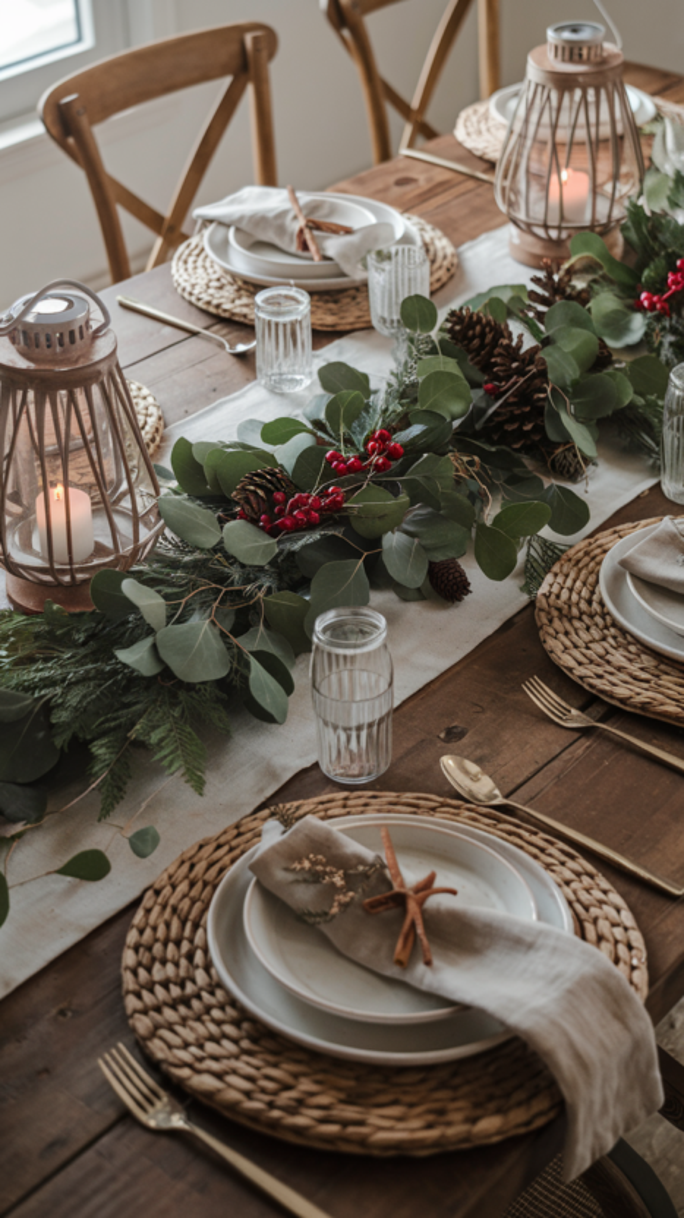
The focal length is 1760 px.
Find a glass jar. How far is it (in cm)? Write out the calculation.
Position in the image: (352, 694)
Edges: (349, 608), (356, 782)
Span in the image = √((356 - 349)² + (782 - 608)²) = 174 px
Physical span ≈ 14.1 cm
Depth = focal length · physical span / span in the image = 1760 · 14.1 / 174 = 142.6 cm
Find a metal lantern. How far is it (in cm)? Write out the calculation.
Position in the image: (569, 145)
Edges: (554, 259), (586, 22)
Span in the image = √((586 - 554)² + (259 - 22)²) = 239 px
Physical span ≈ 30.2 cm
Depth = focal length · physical span / span in the image = 1760 · 30.2 / 239 = 222.4 cm
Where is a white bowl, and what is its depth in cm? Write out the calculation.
Position in the image: (361, 983)
Edges: (279, 980), (504, 860)
Span in the image = √((504 - 279)² + (980 - 860)²) = 255 px
Physical span ≈ 18.2 cm
Depth = focal length · physical span / span in the image = 1760 · 18.2 / 255 = 125.6 cm
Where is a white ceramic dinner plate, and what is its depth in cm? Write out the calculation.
Position in the image: (346, 1029)
Edges: (223, 983), (571, 933)
Span in the image = √((571 - 223)² + (983 - 933)²) = 352 px
Physical span ≈ 24.1 cm
Depth = focal length · physical span / span in the image = 1760 · 24.1 / 352 = 120.5 cm
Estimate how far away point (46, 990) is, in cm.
125.4
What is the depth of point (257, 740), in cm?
148.6
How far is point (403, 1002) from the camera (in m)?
1.208
